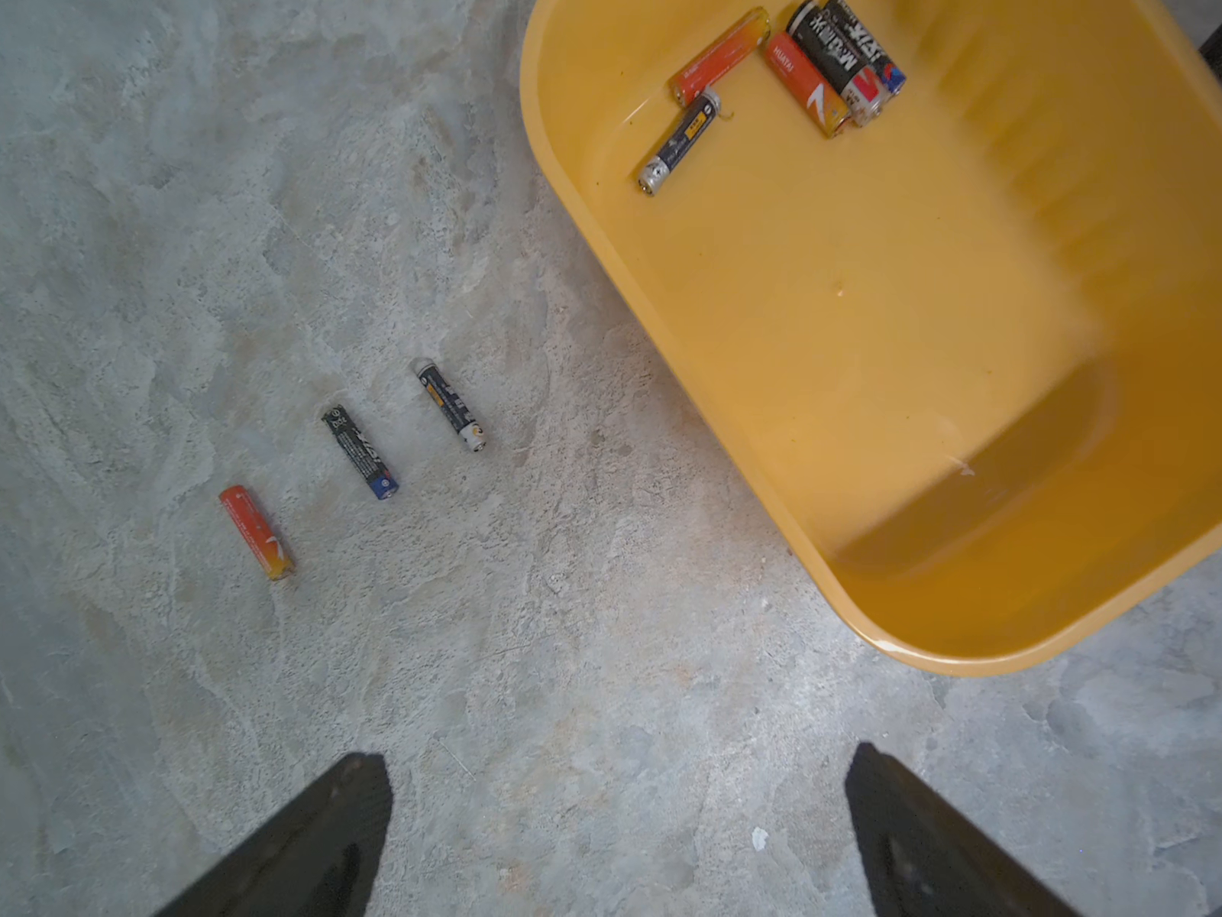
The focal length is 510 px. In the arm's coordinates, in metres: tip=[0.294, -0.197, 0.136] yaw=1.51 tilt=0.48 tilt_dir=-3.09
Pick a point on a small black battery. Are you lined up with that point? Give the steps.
Small black battery: pixel (353, 441)
Spot straight below the gripper: (641, 605)
Offset right in the image ≈ -0.124 m
Offset up in the image ≈ 0.067 m
Image right, in the arm's axes = (cos(yaw), sin(yaw)) = (cos(1.51), sin(1.51)) = (0.061, 0.998)
Image up, in the arm's axes = (-sin(yaw), cos(yaw)) = (-0.998, 0.061)
Move = offset right × image right + offset up × image up = -0.124 × (0.061, 0.998) + 0.067 × (-0.998, 0.061) = (-0.074, -0.120) m
Goal = tip + move = (0.294, -0.197) + (-0.074, -0.120) = (0.220, -0.317) m
Length of the move = √((-0.074)² + (-0.120)²) = 0.141 m
Lined up (within 0.02 m)? 0.141 ≥ 0.02, so no
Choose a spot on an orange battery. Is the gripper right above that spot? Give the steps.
Orange battery: pixel (236, 498)
Spot straight below the gripper: (641, 605)
Offset right in the image ≈ -0.176 m
Offset up in the image ≈ 0.043 m
Image right, in the arm's axes = (cos(yaw), sin(yaw)) = (cos(1.51), sin(1.51)) = (0.061, 0.998)
Image up, in the arm's axes = (-sin(yaw), cos(yaw)) = (-0.998, 0.061)
Move = offset right × image right + offset up × image up = -0.176 × (0.061, 0.998) + 0.043 × (-0.998, 0.061) = (-0.054, -0.173) m
Goal = tip + move = (0.294, -0.197) + (-0.054, -0.173) = (0.240, -0.370) m
Length of the move = √((-0.054)² + (-0.173)²) = 0.181 m
Lined up (within 0.02 m)? 0.181 ≥ 0.02, so no
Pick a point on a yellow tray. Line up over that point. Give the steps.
Yellow tray: pixel (1000, 319)
Spot straight below the gripper: (641, 605)
Offset right in the image ≈ 0.144 m
Offset up in the image ≈ 0.110 m
Image right, in the arm's axes = (cos(yaw), sin(yaw)) = (cos(1.51), sin(1.51)) = (0.061, 0.998)
Image up, in the arm's axes = (-sin(yaw), cos(yaw)) = (-0.998, 0.061)
Move = offset right × image right + offset up × image up = 0.144 × (0.061, 0.998) + 0.110 × (-0.998, 0.061) = (-0.101, 0.150) m
Goal = tip + move = (0.294, -0.197) + (-0.101, 0.150) = (0.193, -0.047) m
Length of the move = √((-0.101)² + 0.150²) = 0.181 m
Lined up to begin with (within 0.02 m)? 0.181 ≥ 0.02, so no
